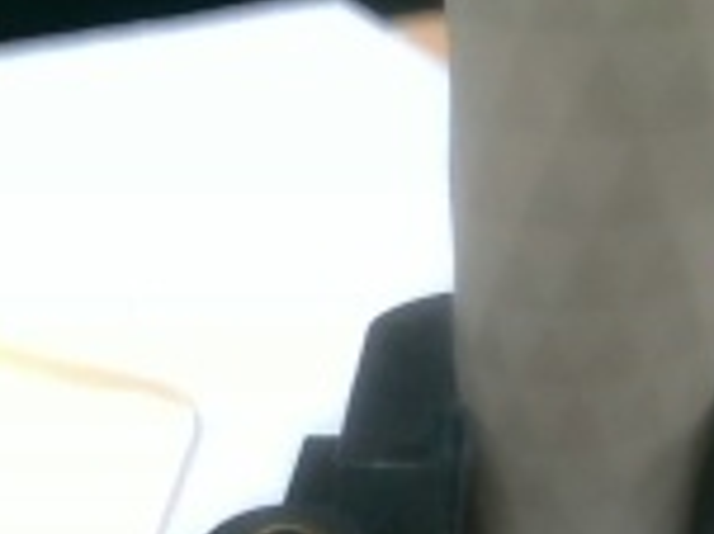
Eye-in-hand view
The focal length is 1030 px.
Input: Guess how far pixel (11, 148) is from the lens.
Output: 16.4 inches
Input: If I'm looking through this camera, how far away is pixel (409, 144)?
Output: 18.1 inches
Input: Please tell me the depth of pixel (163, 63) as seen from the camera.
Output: 19.4 inches
